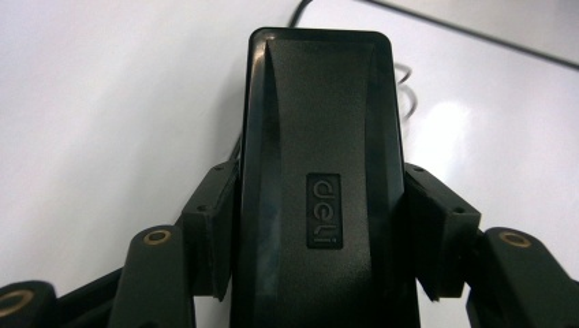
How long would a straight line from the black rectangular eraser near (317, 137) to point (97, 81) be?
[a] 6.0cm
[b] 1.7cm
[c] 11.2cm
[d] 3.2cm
c
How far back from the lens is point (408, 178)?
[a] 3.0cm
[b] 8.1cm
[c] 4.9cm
b
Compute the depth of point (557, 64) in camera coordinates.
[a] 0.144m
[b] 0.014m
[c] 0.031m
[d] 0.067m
a
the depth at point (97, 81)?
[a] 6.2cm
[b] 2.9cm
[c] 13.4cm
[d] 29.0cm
c
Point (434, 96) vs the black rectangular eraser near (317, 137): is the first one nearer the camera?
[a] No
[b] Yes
a
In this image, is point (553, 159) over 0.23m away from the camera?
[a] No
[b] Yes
a
